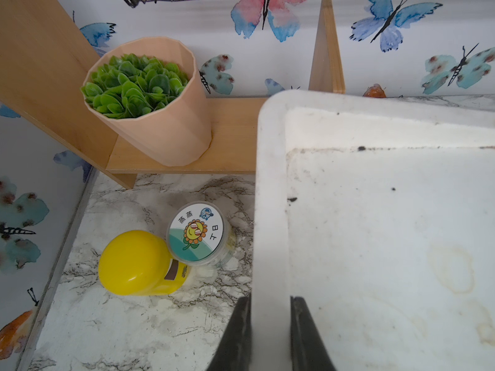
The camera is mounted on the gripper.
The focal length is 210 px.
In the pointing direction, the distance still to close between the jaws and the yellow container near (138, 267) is 11.4 cm.
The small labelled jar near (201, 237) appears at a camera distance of 27.8 cm.
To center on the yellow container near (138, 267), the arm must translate left.
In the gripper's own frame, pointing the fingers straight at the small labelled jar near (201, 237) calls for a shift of 8.7 cm to the left and 9.3 cm down.
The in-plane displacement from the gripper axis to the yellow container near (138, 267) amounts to 14.9 cm to the left and 9.8 cm down.
